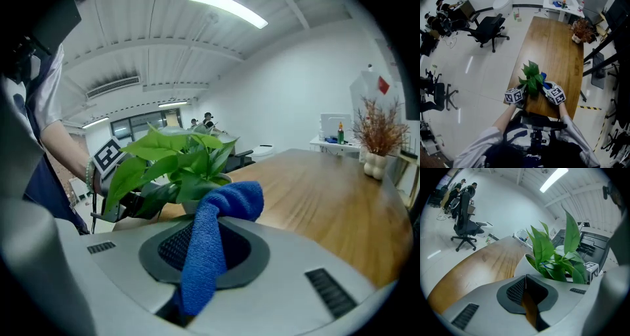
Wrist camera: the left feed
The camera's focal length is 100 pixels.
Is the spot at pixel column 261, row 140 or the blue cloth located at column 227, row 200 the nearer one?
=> blue cloth located at column 227, row 200
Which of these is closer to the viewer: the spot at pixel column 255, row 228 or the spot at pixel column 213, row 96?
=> spot at pixel column 255, row 228
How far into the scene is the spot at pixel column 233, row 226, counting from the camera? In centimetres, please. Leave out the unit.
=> 7.7
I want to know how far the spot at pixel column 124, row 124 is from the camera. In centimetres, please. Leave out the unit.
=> 328.3
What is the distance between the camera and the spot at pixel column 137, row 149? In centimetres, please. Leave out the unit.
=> 11.4
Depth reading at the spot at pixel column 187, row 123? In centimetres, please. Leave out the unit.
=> 446.9
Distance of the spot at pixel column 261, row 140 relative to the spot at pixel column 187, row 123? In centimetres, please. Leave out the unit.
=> 360.0
